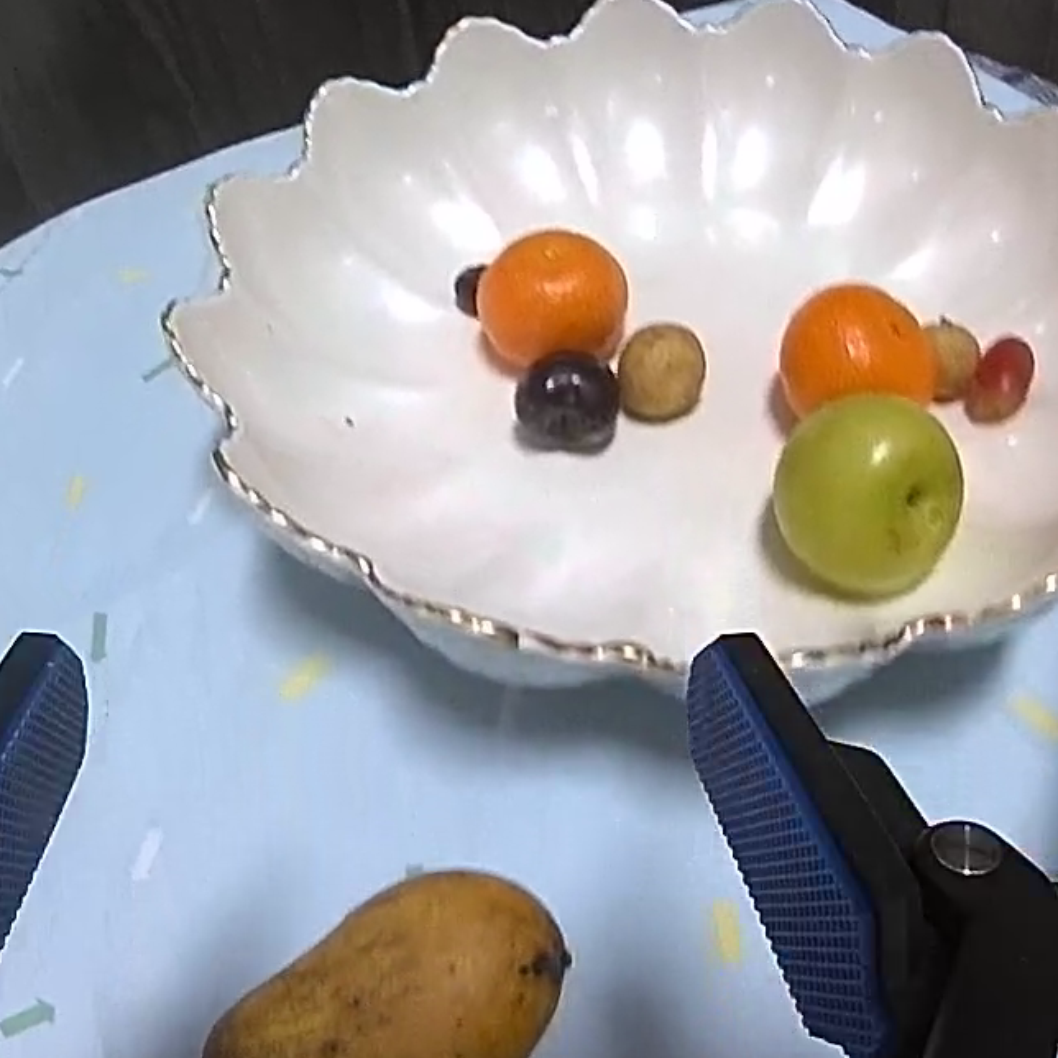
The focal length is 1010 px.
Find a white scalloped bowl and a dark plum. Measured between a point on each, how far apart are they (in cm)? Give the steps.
White scalloped bowl: at (748, 160), depth ≈ 35.1 cm
Dark plum: at (565, 398), depth ≈ 27.5 cm
Difference across the image ≈ 12.1 cm
Depth difference = 35.1 - 27.5 = 7.6 cm
Total distance = √(difference across the image² + depth difference²) = √(12.1² + 7.6²) = 14.3 cm
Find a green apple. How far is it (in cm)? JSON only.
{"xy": [868, 487], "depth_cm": 21.1}
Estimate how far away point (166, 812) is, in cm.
23.0
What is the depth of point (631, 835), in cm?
20.9
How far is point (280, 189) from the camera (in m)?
0.322
